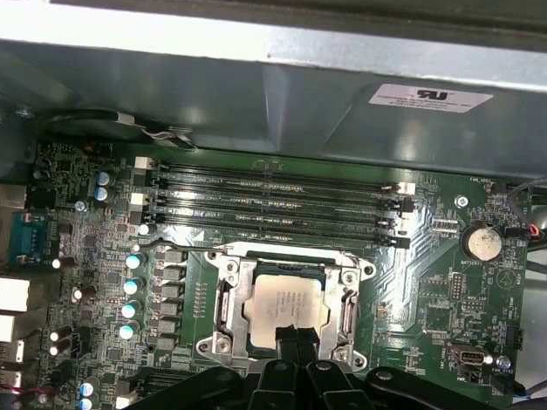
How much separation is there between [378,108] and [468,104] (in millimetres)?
26

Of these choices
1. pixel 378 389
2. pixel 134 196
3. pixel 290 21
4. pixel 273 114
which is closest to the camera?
pixel 290 21

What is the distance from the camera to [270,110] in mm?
131

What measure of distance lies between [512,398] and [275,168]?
203 millimetres

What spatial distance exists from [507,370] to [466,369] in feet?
0.086

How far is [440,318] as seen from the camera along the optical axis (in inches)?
8.22

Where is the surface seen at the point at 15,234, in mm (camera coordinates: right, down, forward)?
(-151, 17, 200)

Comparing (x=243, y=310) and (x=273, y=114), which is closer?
(x=273, y=114)

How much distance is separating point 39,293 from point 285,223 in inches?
5.72

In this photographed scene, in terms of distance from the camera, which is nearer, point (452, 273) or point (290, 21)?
point (290, 21)

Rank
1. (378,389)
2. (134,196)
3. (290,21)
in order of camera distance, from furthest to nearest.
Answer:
1. (134,196)
2. (378,389)
3. (290,21)

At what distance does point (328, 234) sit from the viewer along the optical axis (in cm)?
20.9

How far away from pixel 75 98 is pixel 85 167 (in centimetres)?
7.9

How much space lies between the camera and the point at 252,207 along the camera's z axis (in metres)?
0.209

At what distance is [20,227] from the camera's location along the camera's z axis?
202mm

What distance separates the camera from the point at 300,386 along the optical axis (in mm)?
113

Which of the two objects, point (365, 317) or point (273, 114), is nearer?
point (273, 114)

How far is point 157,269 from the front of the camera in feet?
0.687

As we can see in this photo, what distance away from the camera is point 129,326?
7.94 inches

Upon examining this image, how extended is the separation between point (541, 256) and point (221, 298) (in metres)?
0.211

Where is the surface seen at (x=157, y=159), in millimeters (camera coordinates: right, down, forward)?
(-71, -28, 211)

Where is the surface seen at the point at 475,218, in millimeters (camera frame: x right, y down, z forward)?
(124, 8, 210)

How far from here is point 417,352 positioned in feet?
0.684
